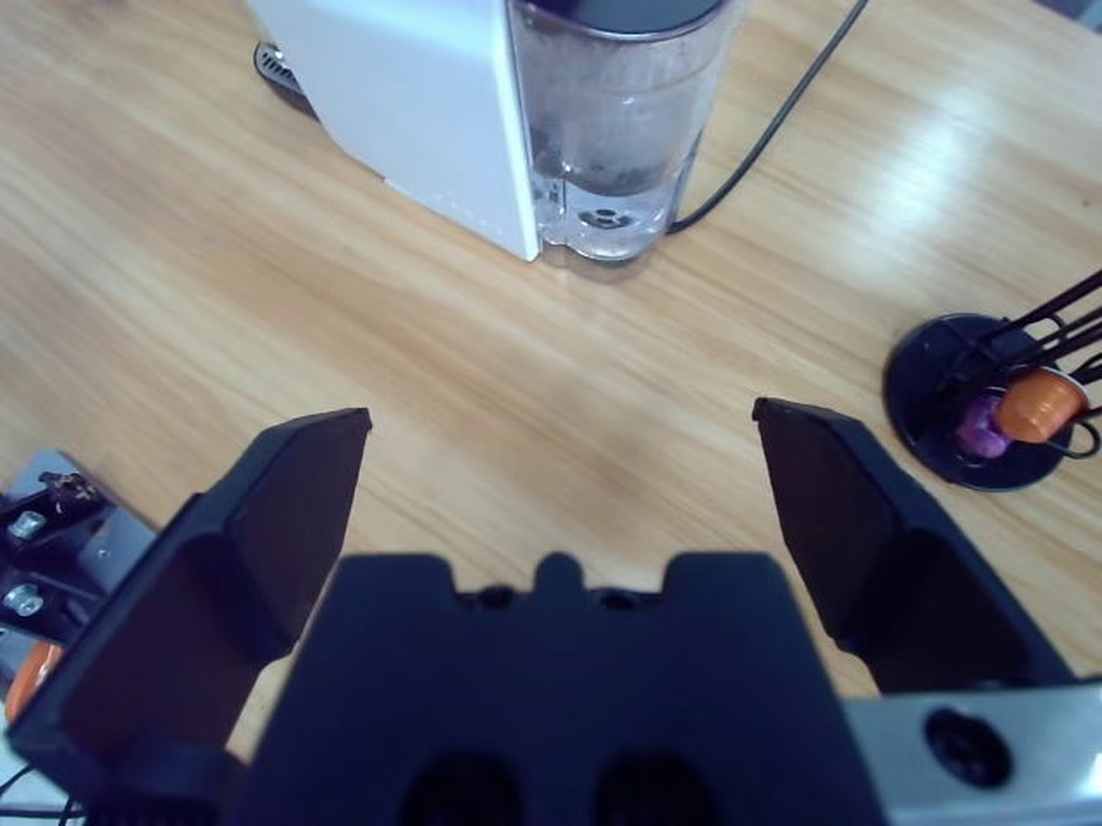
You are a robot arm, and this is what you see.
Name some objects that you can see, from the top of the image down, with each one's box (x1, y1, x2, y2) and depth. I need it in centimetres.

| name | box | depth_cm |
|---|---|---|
| white coffee machine | [250, 0, 747, 267] | 22.2 |
| orange coffee capsule | [994, 368, 1088, 444] | 23.5 |

